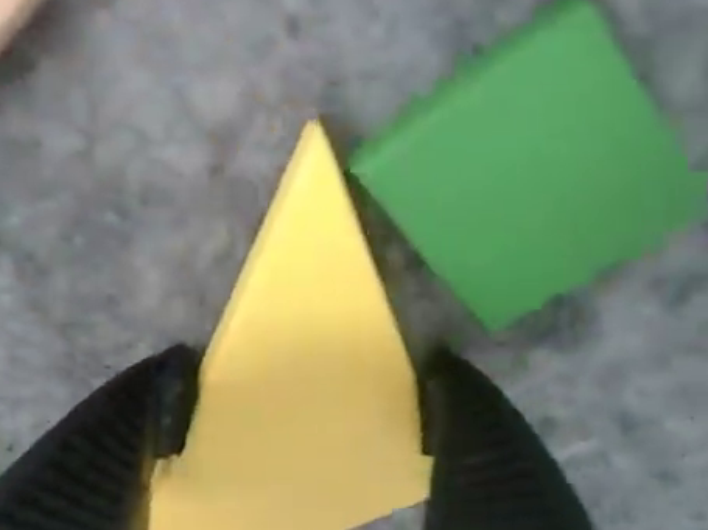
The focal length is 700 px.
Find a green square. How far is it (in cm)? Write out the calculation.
Position in the image: (531, 167)
Endpoints: (460, 69), (599, 270)
Size in pixels = √((599 - 460)² + (270 - 69)²) = 244 px
Physical size ≈ 3.5 cm
Depth = focal length · physical size / size in pixels = 700 · 3.5 / 244 = 10.0 cm
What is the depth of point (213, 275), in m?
0.110
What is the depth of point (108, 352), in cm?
11.6
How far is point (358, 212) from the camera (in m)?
0.105
